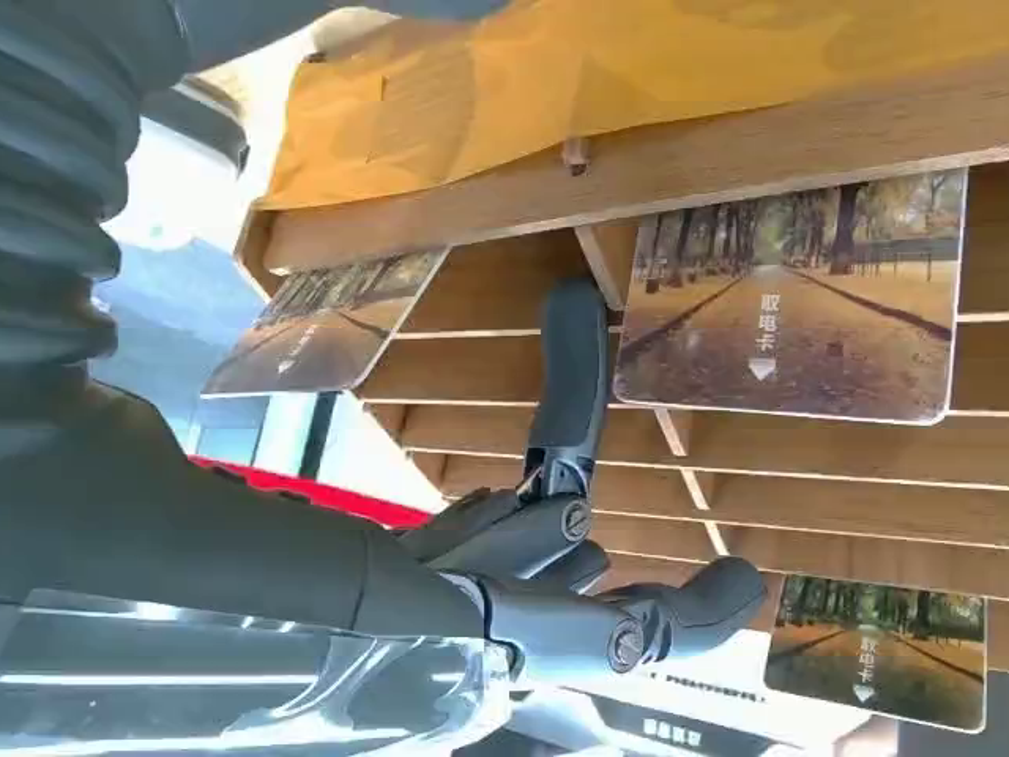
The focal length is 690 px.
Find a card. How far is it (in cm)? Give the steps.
Position in the image: (877, 647)
Opposite edges: (873, 710), (888, 586)
Size in pixels = √((888 − 873)² + (710 − 586)²) = 125 px
True size ≈ 3.2 cm
Depth = focal length × true size ÷ size in pixels = 690 × 3.2 ÷ 125 = 17.7 cm
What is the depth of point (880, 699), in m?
0.16
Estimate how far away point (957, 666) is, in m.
0.16
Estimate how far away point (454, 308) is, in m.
0.16
